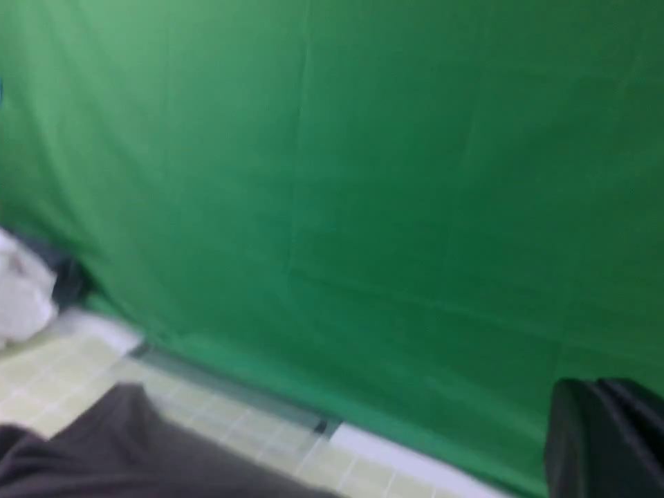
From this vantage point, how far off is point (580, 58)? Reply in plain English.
Maybe 51.6cm.
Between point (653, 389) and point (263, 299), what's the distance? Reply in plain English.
Somewhere around 43.3cm.
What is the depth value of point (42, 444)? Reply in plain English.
Estimated at 59.5cm.
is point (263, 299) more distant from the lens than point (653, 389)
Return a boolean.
true
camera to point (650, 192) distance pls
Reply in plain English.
Its depth is about 52.3cm.
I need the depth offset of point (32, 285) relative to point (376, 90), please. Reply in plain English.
23.0cm more distance.
